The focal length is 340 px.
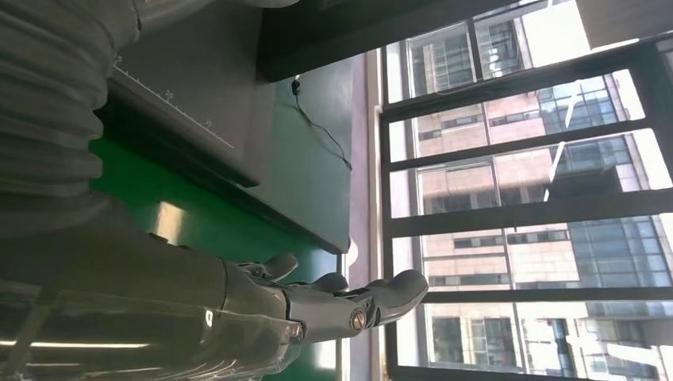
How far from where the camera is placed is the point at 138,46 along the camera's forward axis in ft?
0.937

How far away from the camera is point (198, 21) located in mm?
355

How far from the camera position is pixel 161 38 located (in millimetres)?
308
